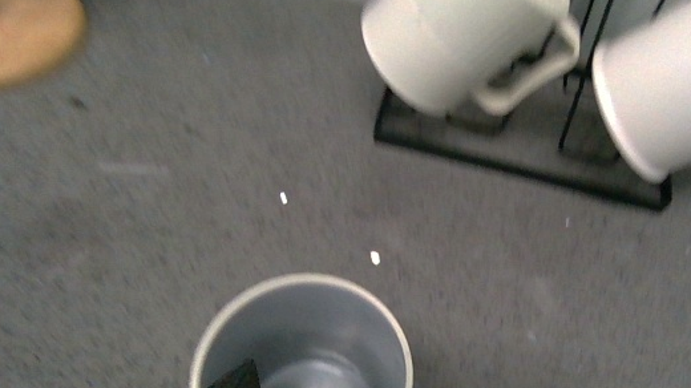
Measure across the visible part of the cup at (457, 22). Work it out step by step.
True size ≈ 12.5 cm
Opposite edges: (362, 22), (576, 22)
Apparent size = 576 − 362 = 214 px
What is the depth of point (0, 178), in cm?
32.4
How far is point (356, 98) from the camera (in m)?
0.407
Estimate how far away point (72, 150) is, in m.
0.343
